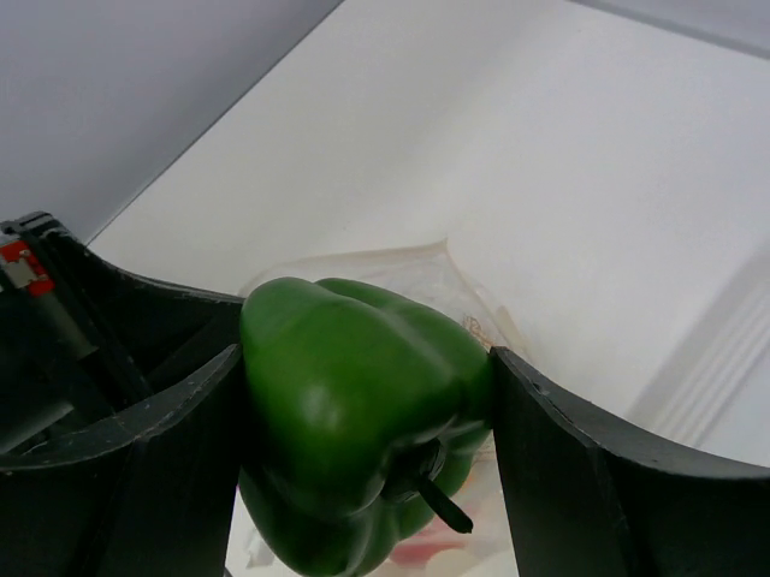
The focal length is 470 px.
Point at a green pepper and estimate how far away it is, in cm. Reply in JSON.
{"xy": [369, 387], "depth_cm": 10.6}
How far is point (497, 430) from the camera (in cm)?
13.4
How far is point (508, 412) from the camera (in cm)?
12.4
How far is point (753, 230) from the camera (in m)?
0.410
